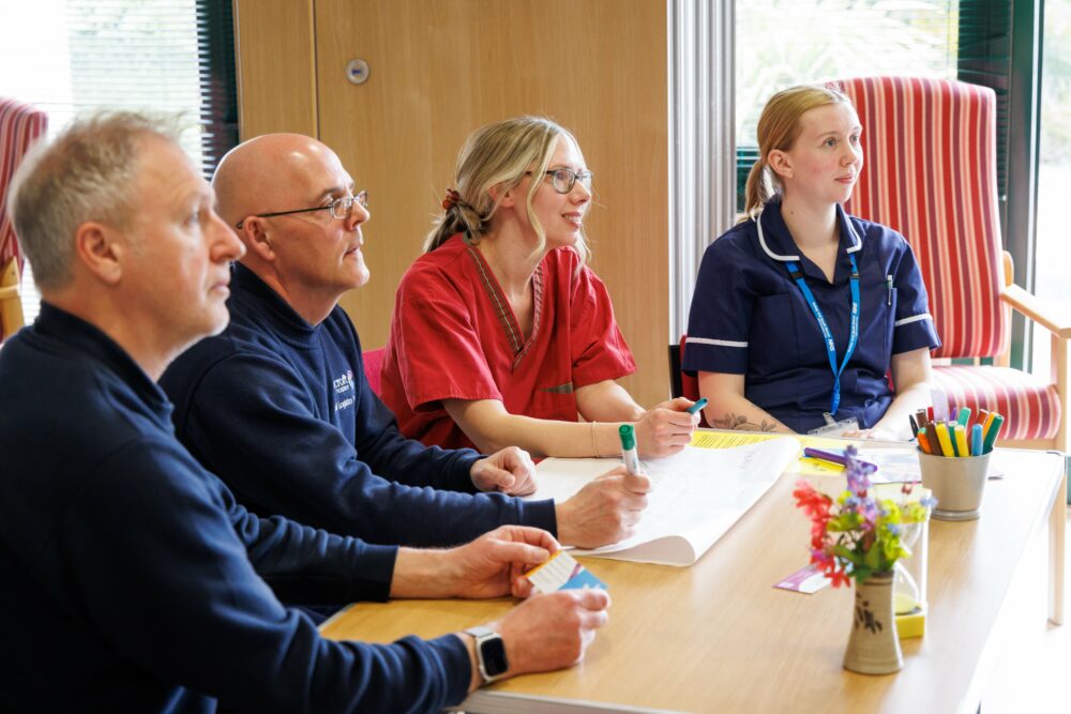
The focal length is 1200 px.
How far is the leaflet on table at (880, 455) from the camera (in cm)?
188.5
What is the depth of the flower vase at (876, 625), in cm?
116.8
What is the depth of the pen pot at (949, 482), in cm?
159.8
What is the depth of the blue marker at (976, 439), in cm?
159.0
